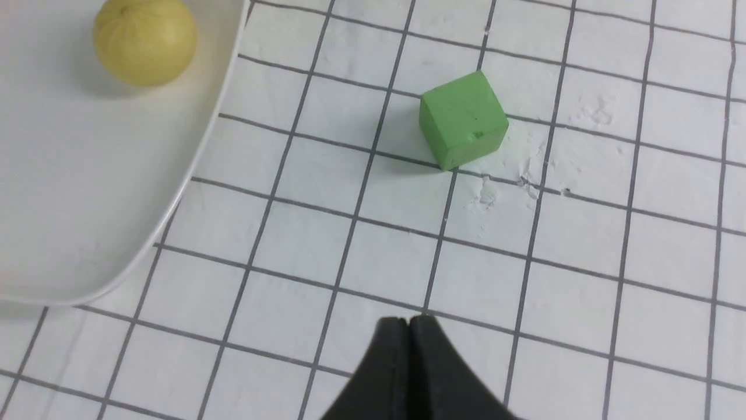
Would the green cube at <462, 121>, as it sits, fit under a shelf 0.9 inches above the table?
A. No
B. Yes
A
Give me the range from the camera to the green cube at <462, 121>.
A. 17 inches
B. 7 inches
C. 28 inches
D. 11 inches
D
